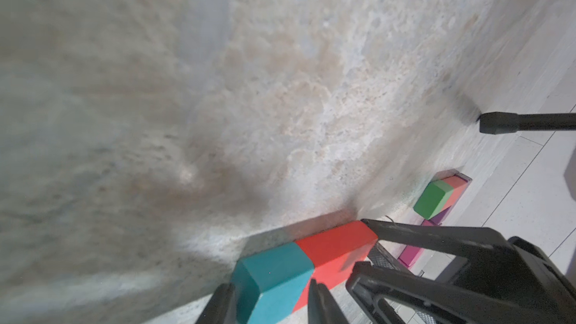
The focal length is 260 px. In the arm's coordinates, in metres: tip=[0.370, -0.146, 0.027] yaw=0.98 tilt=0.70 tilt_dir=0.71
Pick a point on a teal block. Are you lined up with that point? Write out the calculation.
Teal block: at (271, 272)
Spot straight below the gripper: (274, 293)
Error right in the picture: about 0.002 m
Error up in the picture: about 0.005 m
Picture right, in the arm's axes = (cos(yaw), sin(yaw)) = (cos(0.98), sin(0.98)) = (0.557, 0.830)
Picture up, in the arm's axes = (-sin(yaw), cos(yaw)) = (-0.830, 0.557)
Move = error right * picture right + error up * picture up = 0.002 * (0.557, 0.830) + 0.005 * (-0.830, 0.557) = (-0.003, 0.004) m
New position = tip + move = (0.370, -0.146) + (-0.003, 0.004) = (0.367, -0.142) m
Length of the move = sqrt((-0.003)^2 + 0.004^2) = 0.005 m
Lined up (within 0.02 m)? 0.005 < 0.02, so yes
